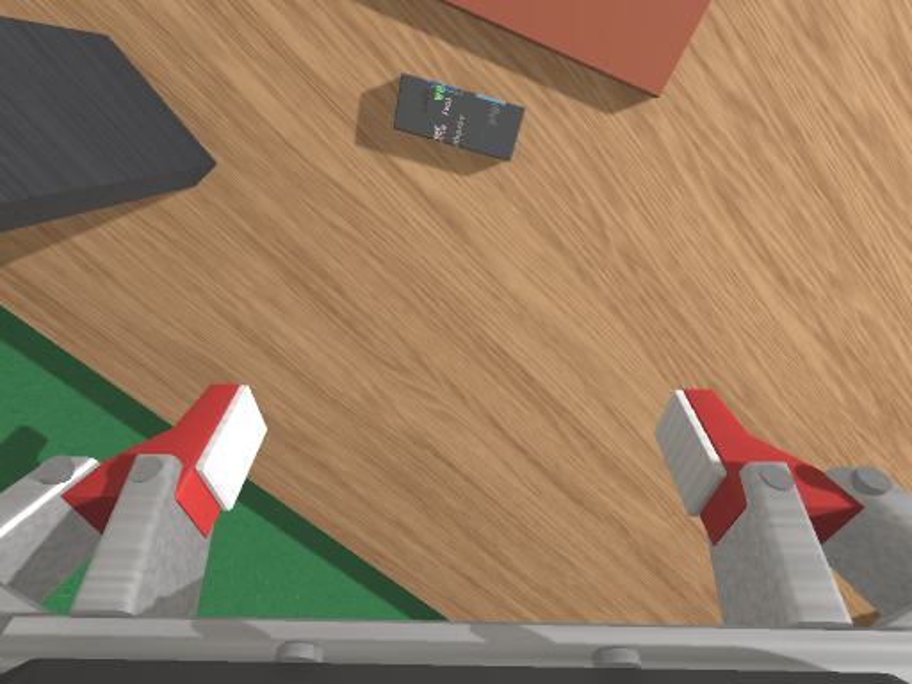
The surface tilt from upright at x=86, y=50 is 0 deg.
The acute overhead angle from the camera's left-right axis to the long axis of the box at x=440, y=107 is 14 deg.
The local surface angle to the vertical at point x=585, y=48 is 90 deg.
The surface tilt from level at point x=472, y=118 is 0 deg.
